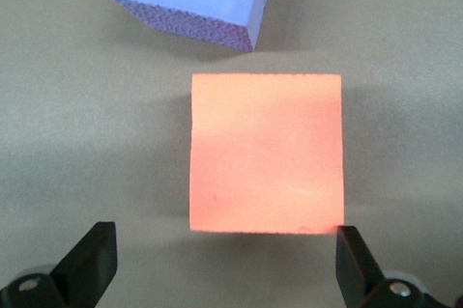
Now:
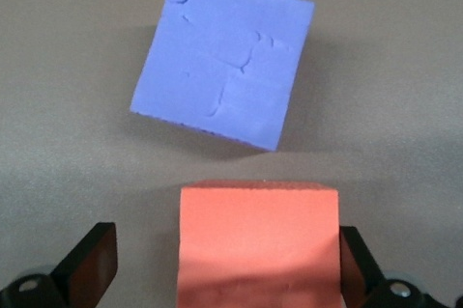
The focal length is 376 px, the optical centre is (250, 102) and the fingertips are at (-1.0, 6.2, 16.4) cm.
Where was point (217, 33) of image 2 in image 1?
out of view
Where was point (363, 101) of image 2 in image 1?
[344, 0]
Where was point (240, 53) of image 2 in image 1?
out of view
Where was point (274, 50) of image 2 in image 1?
out of view
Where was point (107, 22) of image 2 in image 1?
out of view
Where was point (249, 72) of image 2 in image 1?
out of view
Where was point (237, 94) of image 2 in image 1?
out of view
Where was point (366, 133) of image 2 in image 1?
[348, 30]
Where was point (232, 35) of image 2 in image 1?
out of view
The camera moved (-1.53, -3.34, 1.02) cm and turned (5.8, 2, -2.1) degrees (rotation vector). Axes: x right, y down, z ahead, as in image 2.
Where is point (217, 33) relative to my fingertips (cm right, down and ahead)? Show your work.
Match in image 1: out of view, so can't triangulate
Depth by eye ≈ 14.8 cm
Right of the camera = (x − centre x) × depth ÷ focal length = (217 − 250) × 14.8 ÷ 376 = -1.3 cm
Down from the camera = (y − centre y) × depth ÷ focal length = (33 − 102) × 14.8 ÷ 376 = -2.7 cm
Offset = (right, down, depth) − fingertips = (-1.3, -2.7, 14.8) − (-1.0, 6.2, 16.4) = (-0.3, -8.9, -1.6) cm
Would the fingertips close on that exact spot? no
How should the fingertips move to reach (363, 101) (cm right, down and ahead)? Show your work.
Match in image 1: (344, 0)
Lens distortion: small
Without the rotation = (344, 0) rotated by (-5.8, -2, 2.1) degrees = (331, 44)
Parallax in y = 44 − 101 = -57 px
Pixels from centre = 44 − 102 = -58 px
Depth = (focal length × move down − pixels from centre × move ahead) ÷ parallax = (376 × (-3.34) − (-58) × 1.02) ÷ (-57) = (-1255.84 − (-59.16)) ÷ (-57) = -1196.68 ÷ (-57) = 21.0 cm
Right of the camera = (x − centre x) × depth ÷ focal length = (363 − 250) × 21.0 ÷ 376 = 6.3 cm
Down from the camera = (y − centre y) × depth ÷ focal length = (101 − 102) × 21.0 ÷ 376 = -0.1 cm
Offset = (right, down, depth) − fingertips = (6.3, -0.1, 21.0) − (-1.0, 6.2, 16.4) = (7.3, -6.3, 4.6) cm
Would the fingertips close on that exact spot? no
